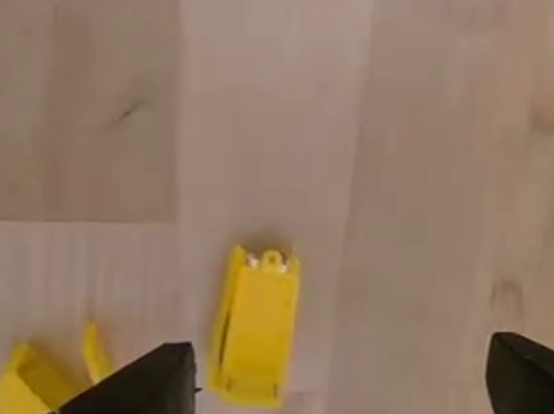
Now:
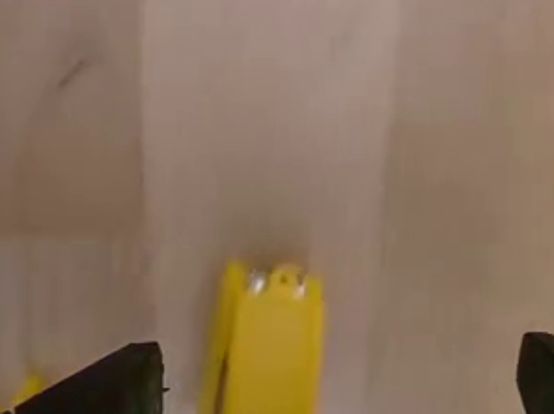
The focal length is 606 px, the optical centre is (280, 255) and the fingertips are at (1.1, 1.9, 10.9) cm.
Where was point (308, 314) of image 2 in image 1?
[289, 286]
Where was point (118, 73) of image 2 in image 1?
[162, 111]
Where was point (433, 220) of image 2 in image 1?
[388, 222]
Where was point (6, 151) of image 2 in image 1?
[81, 162]
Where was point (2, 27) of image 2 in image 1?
[85, 77]
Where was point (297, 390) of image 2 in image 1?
[280, 339]
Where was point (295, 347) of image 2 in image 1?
[279, 308]
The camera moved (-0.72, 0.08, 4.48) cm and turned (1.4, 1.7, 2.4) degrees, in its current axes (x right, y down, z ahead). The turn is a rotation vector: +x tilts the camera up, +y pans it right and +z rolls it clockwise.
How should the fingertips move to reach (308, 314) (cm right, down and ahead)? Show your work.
Match in image 1: (289, 286)
Lens distortion: small
Corrected for the turn = (289, 286) rotated by (-1.4, -1.7, -2.4) degrees = (273, 301)
Shift in x = 273 - 308 = -35 px
Pixels from centre = 273 - 280 = -7 px
Depth = (focal length × move right - pixels from centre × move ahead) / shift = (606 × (-0.72) - (-7) × 4.48) / (-35) = (-436.32 - (-31.36)) / (-35) = -404.96 / (-35) = 11.6 cm
Right of the camera = (x - centre x) × depth / focal length = (308 - 280) × 11.6 / 606 = 0.5 cm
Down from the camera = (y - centre y) × depth / focal length = (314 - 255) × 11.6 / 606 = 1.1 cm
From the fingertips = (right, down, depth) - fingertips = (0.5, 1.1, 11.6) - (1.1, 1.9, 10.9) = (-0.6, -0.8, 0.7) cm
Would the fingertips close on that exact spot? maybe
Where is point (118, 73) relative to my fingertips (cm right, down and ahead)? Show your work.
Match in image 1: (162, 111)
Lens distortion: small
Corrected for the turn = (162, 111) rotated by (-1.4, -1.7, -2.4) degrees = (138, 131)
Shift in y = 131 - 73 = 58 px
Pixels from centre = 131 - 255 = -124 px
Depth = (focal length × move down - pixels from centre × move ahead) / shift = (606 × 0.08 - (-124) × 4.48) / 58 = (48.48 - (-555.52)) / 58 = 604 / 58 = 10.4 cm
Right of the camera = (x - centre x) × depth / focal length = (118 - 280) × 10.4 / 606 = -2.8 cm
Down from the camera = (y - centre y) × depth / focal length = (73 - 255) × 10.4 / 606 = -3.1 cm
From the fingertips = (right, down, depth) - fingertips = (-2.8, -3.1, 10.4) - (1.1, 1.9, 10.9) = (-3.9, -5.0, -0.5) cm
Would the fingertips close on that exact spot? no
